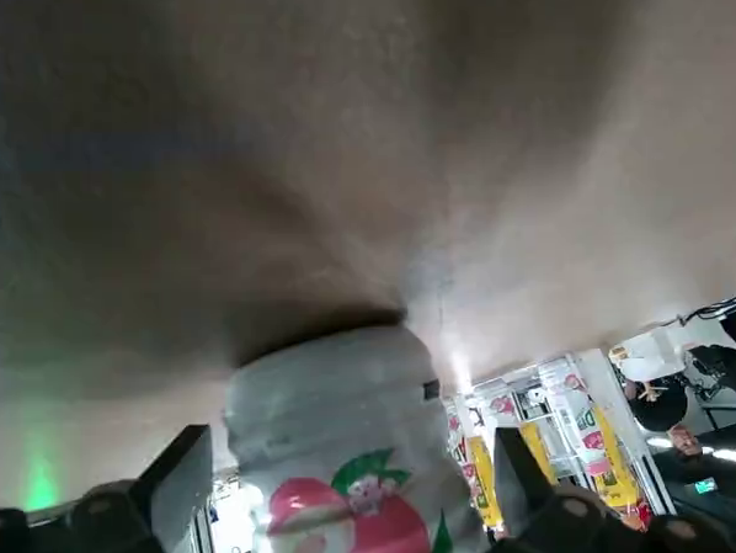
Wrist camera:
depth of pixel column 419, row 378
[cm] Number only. 12.7
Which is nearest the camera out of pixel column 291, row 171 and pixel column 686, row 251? pixel column 291, row 171
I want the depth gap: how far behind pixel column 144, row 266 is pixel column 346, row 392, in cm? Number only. 5.0
